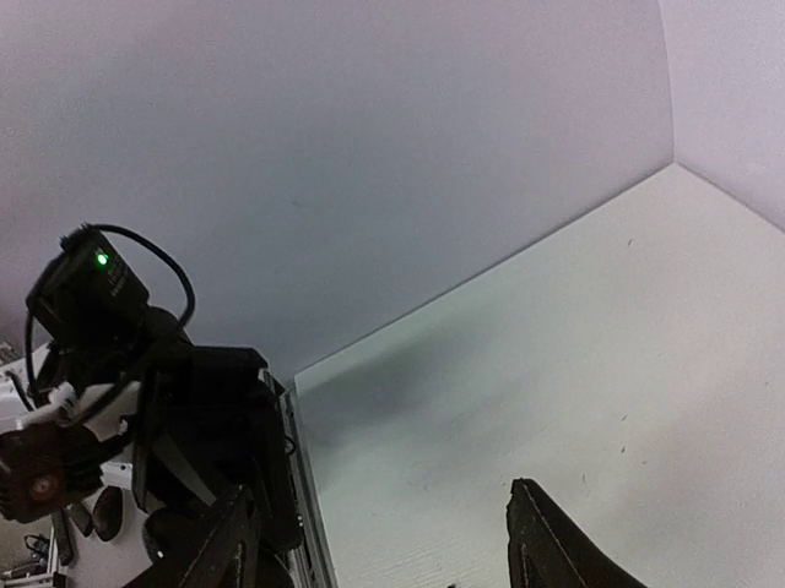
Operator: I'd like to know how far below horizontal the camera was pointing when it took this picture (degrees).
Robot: 40 degrees
